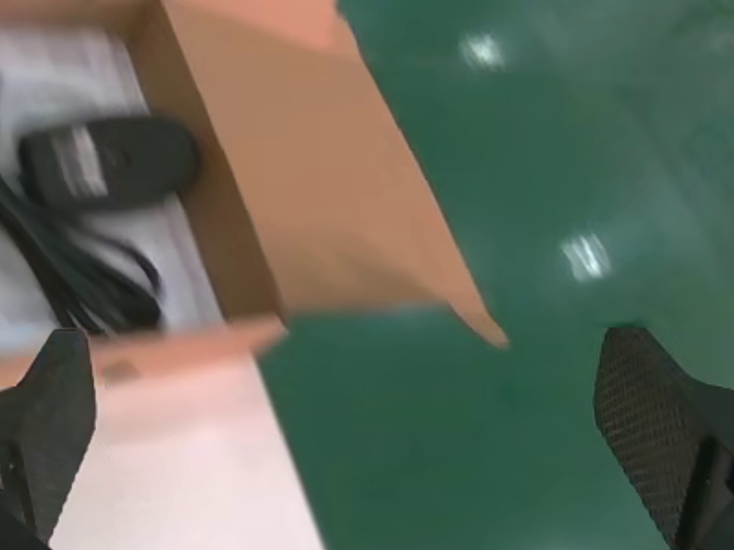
Q: I'd like the distance from the camera to the mouse. A rough figure will do. Spell it out.
A: Forty-one centimetres.
Q: Where along the depth axis is pixel (166, 227), counting from the camera? A rough figure will do. Spell it out.
A: Forty-five centimetres.
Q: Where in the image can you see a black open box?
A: Not in this picture.
Q: Give the pixel coordinates of the box.
A: (328, 170)
